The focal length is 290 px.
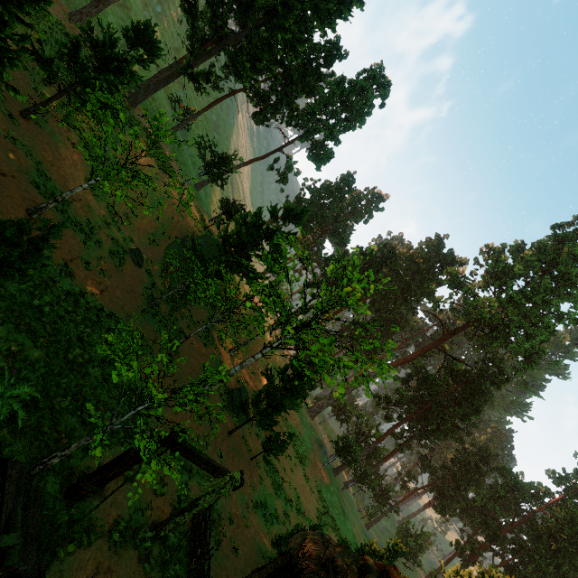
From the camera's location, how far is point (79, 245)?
15898 millimetres

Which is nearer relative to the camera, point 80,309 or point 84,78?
point 80,309

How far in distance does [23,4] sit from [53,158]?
1135 centimetres

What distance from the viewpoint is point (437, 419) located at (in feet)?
145

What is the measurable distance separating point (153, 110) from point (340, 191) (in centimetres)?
2852

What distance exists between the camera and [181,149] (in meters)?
40.3

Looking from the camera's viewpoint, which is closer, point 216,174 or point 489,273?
point 216,174

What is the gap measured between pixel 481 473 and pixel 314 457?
1226 inches

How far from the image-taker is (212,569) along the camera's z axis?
1216 cm

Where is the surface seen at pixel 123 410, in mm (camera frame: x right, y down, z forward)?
(-6805, 4988, 11867)

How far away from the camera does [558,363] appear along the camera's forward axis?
3772 centimetres

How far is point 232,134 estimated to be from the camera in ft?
230

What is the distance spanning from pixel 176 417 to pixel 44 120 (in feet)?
64.2

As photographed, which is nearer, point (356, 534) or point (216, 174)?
point (216, 174)

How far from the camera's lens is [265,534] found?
57.2 ft

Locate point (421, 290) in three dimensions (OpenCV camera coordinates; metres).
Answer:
(23.16, 0.24, 50.59)

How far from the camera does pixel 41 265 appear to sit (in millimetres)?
8109

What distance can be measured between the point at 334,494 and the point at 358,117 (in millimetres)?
47629

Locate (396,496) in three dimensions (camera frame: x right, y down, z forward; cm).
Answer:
(2488, 4819, 6719)

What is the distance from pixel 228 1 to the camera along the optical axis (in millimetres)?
31016

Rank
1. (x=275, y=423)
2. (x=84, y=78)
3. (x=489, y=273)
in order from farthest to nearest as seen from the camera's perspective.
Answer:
(x=489, y=273)
(x=275, y=423)
(x=84, y=78)

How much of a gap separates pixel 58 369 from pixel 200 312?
59.7 ft

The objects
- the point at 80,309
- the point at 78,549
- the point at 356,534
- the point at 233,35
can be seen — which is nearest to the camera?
the point at 78,549
